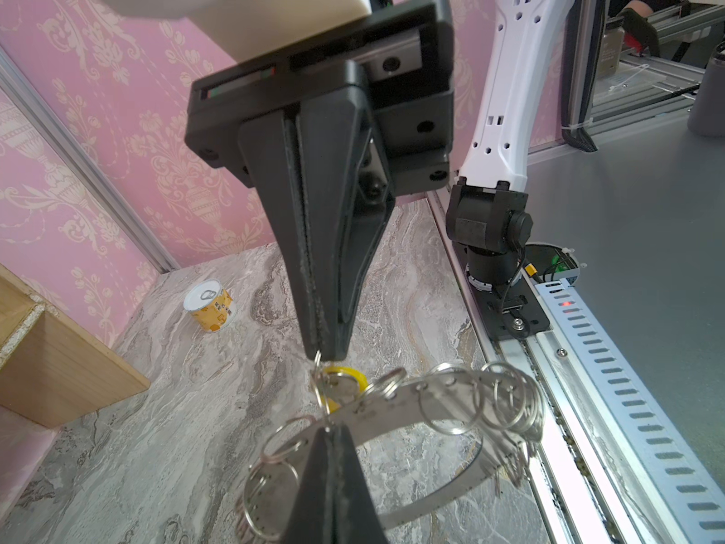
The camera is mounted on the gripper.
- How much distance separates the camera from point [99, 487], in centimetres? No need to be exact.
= 40
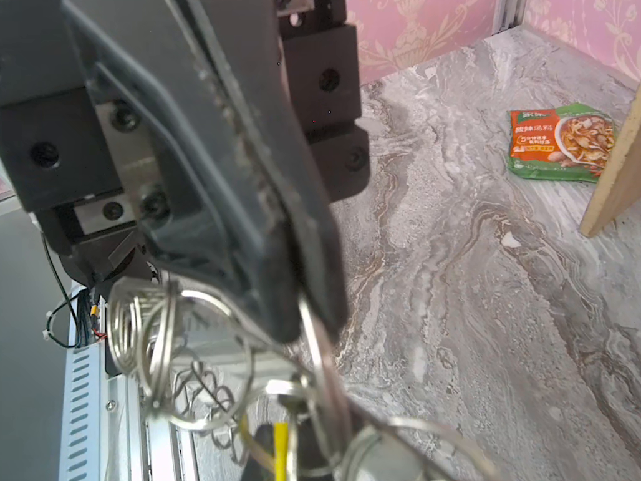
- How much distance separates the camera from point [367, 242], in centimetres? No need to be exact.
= 52
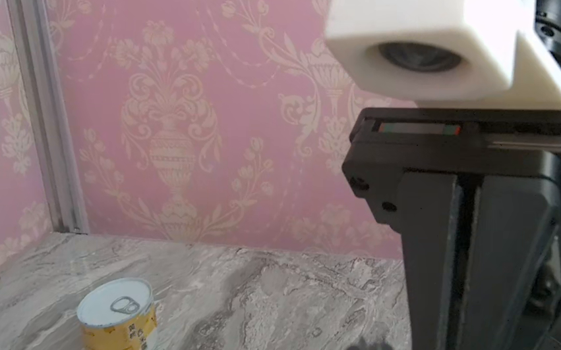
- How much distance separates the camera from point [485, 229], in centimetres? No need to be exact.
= 12
